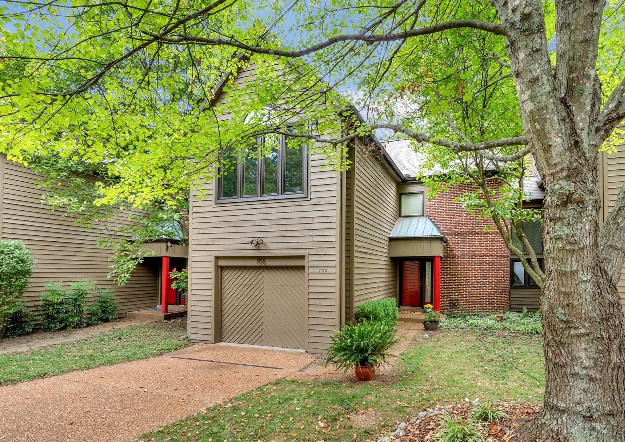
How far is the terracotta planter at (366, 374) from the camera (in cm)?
647.3
